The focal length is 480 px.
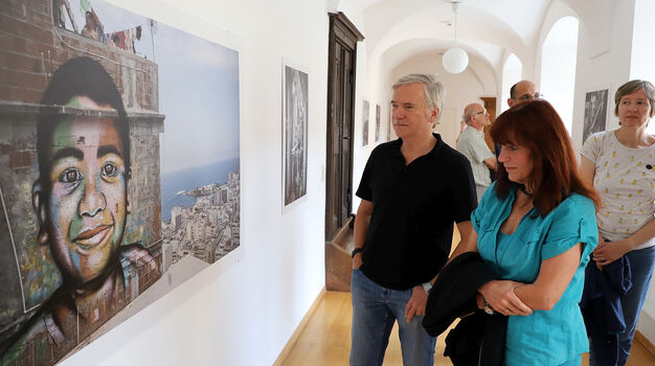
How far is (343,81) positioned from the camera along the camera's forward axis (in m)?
5.55

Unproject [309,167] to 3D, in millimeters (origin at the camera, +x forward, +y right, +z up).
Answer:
(4089, -156, 129)

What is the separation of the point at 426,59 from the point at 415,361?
47.2ft

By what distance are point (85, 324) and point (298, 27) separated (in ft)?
9.02

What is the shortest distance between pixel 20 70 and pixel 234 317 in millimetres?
1752

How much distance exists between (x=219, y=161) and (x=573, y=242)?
1.45m

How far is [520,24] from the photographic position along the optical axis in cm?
812

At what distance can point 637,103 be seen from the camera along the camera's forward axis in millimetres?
2507

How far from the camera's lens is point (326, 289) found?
5.07 meters

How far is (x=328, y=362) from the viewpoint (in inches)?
140

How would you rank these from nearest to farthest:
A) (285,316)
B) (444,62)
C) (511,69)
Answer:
(285,316)
(444,62)
(511,69)

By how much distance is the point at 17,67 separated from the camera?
42.3 inches

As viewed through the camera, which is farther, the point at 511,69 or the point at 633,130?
the point at 511,69

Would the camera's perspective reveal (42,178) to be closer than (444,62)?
Yes

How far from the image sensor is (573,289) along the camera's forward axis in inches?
58.6

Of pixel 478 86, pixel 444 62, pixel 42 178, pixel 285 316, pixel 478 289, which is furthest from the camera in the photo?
pixel 478 86

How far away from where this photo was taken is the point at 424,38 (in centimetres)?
1151

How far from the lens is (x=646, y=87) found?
2.49m

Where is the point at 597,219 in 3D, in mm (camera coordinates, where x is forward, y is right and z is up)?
(2684, 1527, -204)

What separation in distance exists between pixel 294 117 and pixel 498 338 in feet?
7.68

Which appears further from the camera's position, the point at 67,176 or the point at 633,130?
the point at 633,130

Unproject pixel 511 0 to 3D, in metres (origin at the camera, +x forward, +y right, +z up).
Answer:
(7.61, 2.93, 2.91)

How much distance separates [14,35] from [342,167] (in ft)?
16.1
